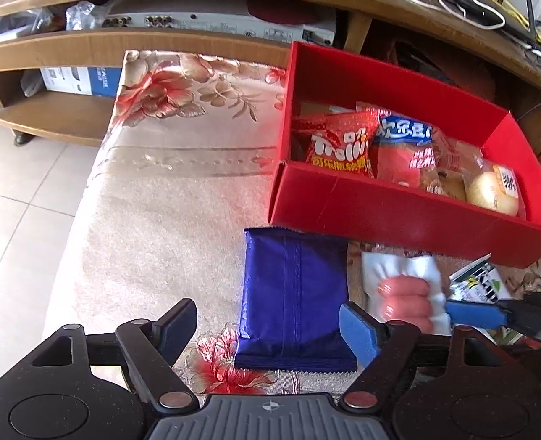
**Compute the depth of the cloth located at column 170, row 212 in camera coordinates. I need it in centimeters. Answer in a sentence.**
From where the picture was taken, the cloth located at column 170, row 212 is about 23.1 centimetres away.

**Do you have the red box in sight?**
yes

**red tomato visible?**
no

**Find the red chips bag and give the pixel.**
column 338, row 147

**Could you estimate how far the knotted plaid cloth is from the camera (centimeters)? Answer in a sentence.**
There isn't a knotted plaid cloth in this view.

